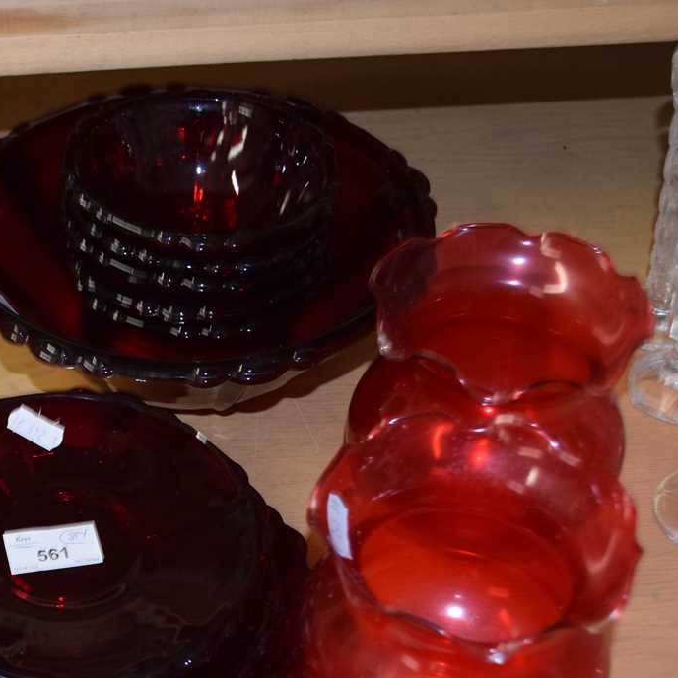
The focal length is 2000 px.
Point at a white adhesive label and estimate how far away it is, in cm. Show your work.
Pixel: (51, 547)
Edge pixels: (7, 551), (99, 542)
Apparent span = sqrt((99 - 7)^2 + (551 - 542)^2) = 92 px
Physical span: about 4.1 cm
Depth = focal length * physical span / apparent span = 2000 * 4.1 / 92 = 89.1 cm
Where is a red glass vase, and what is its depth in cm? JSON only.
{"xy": [461, 606], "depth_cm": 83.6}
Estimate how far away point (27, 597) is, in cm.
86.4
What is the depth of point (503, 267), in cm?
90.4
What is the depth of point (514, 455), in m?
0.83
